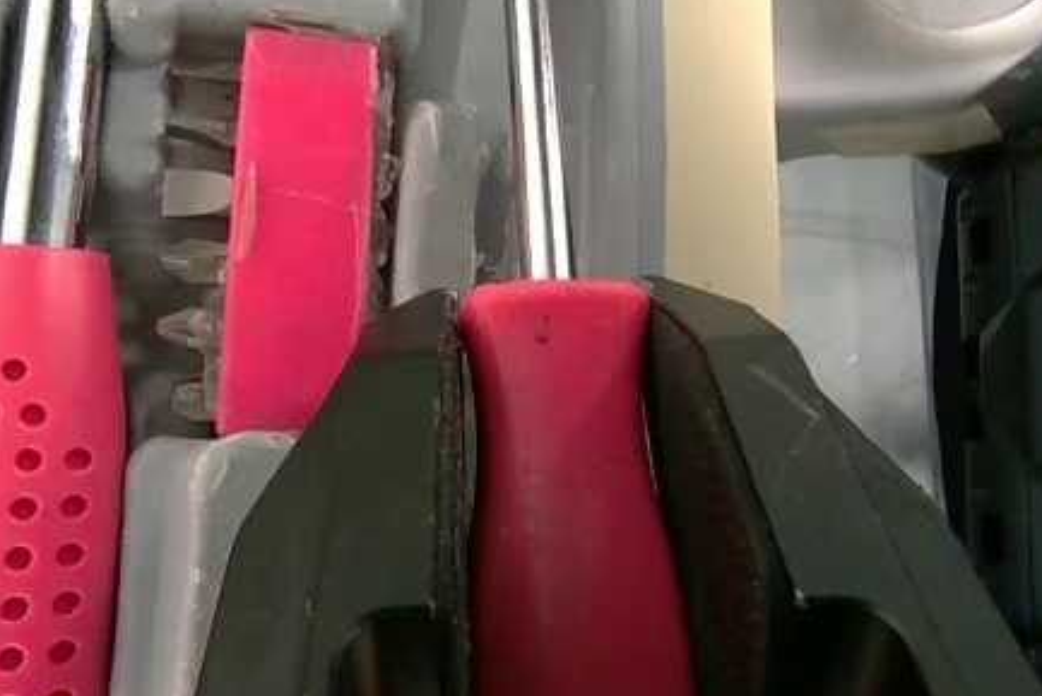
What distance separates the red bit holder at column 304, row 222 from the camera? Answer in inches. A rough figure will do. 4 in or so.
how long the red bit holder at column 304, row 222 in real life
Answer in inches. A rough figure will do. About 2 in.
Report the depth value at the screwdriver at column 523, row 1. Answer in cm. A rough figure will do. 12 cm.
